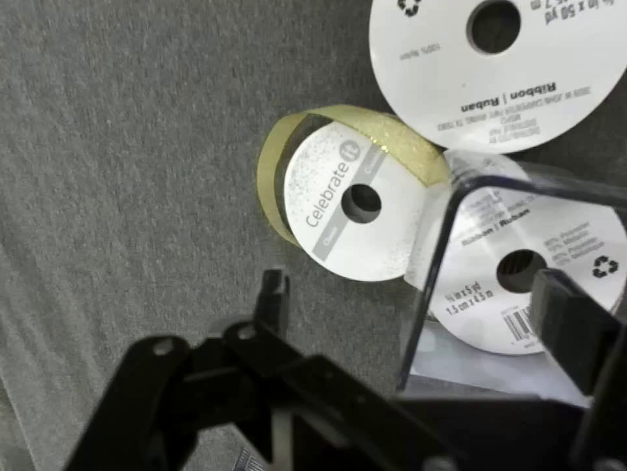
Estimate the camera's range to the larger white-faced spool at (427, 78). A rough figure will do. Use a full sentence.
From the viewpoint of this photo, the larger white-faced spool at (427, 78) is 207 mm away.
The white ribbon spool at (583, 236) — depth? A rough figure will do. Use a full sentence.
The distance from the camera to the white ribbon spool at (583, 236) is 194 mm.
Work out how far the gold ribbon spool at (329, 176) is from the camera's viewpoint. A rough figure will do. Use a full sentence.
The distance from the camera to the gold ribbon spool at (329, 176) is 243 mm.
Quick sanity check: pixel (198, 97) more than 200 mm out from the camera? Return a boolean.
true
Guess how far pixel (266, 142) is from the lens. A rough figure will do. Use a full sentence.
The depth of pixel (266, 142) is 260 mm.
